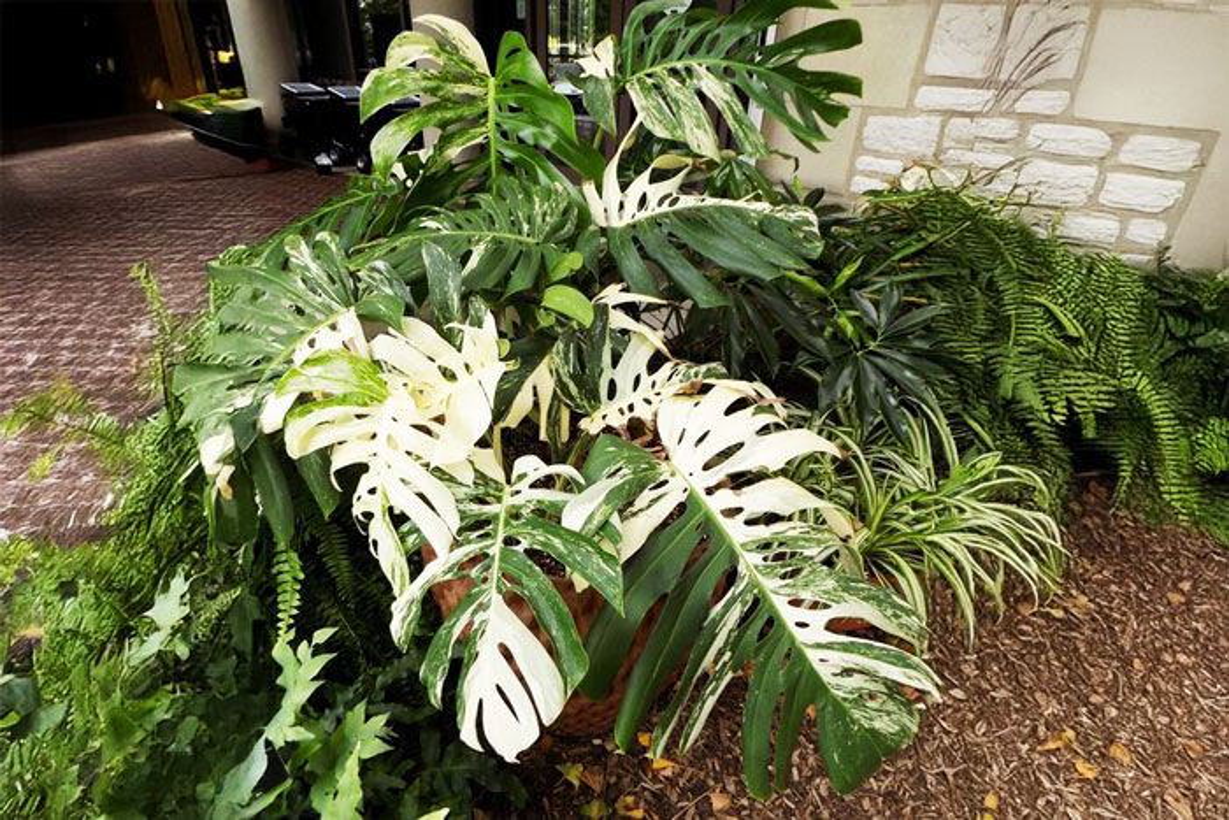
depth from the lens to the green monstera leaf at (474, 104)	1.63 meters
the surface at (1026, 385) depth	1.96 meters
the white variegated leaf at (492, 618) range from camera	0.97 meters
